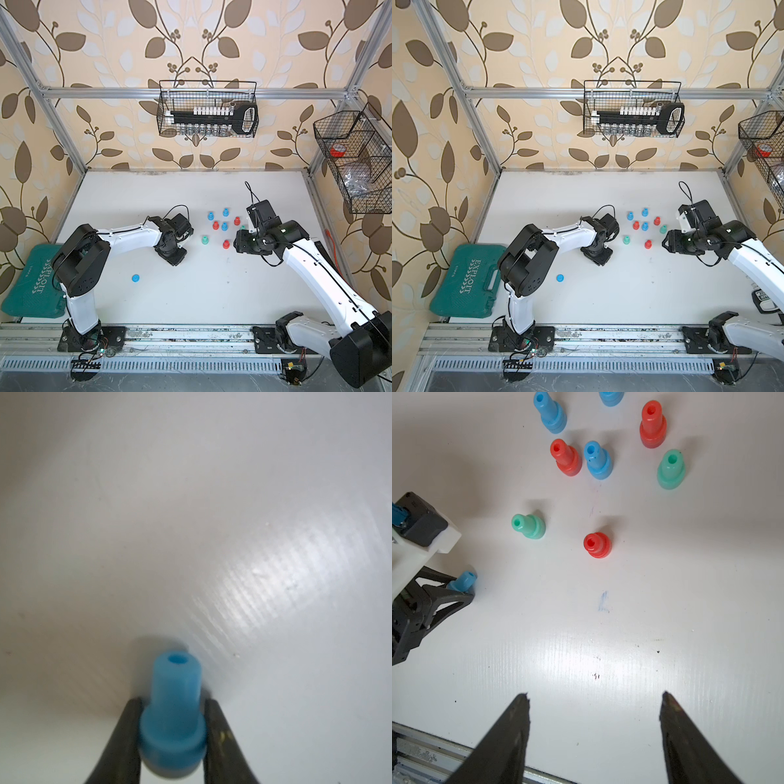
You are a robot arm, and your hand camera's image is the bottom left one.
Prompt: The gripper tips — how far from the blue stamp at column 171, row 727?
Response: roughly 2.2 cm

